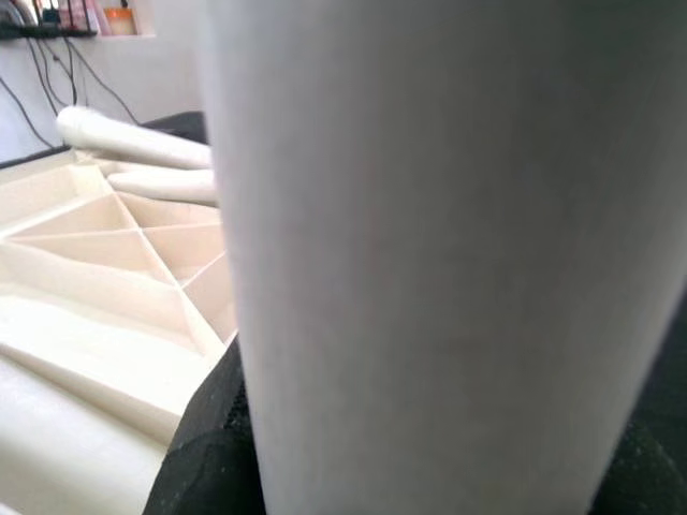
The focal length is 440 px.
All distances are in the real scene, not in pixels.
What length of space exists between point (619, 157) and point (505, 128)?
1.3cm

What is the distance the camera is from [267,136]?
0.045 m

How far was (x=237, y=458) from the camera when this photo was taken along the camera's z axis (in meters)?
0.061

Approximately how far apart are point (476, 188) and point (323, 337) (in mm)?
24

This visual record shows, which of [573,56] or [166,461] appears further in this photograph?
[166,461]

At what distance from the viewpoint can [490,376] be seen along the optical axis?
0.163 ft

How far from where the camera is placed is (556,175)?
4.2cm

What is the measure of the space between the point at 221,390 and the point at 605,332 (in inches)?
2.13

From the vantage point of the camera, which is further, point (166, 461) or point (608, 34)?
point (166, 461)

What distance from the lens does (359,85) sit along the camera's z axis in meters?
0.040

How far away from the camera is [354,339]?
0.050m

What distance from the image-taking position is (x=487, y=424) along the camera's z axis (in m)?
0.053

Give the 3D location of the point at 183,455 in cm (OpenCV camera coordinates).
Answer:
(-2.3, 2.9, 6.1)

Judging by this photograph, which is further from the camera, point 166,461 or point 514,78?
point 166,461

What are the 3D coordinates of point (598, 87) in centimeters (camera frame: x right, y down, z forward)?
(2.3, -1.5, 3.9)

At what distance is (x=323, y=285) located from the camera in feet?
0.159

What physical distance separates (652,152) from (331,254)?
1.34 inches

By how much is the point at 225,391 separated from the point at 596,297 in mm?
53

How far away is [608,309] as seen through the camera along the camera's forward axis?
1.96 inches

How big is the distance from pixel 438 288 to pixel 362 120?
0.019 metres

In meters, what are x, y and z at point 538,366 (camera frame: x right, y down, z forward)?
(0.022, 0.014, 0.050)
